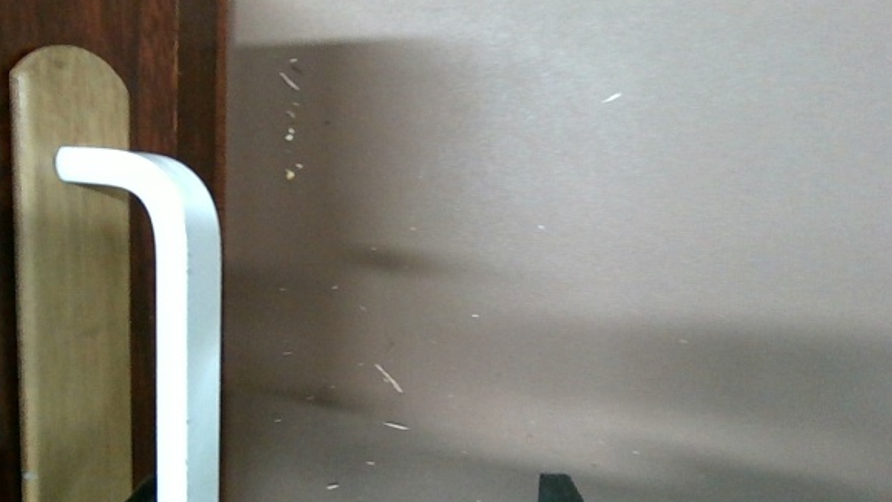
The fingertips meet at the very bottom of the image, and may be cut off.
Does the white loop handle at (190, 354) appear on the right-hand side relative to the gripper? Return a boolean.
False
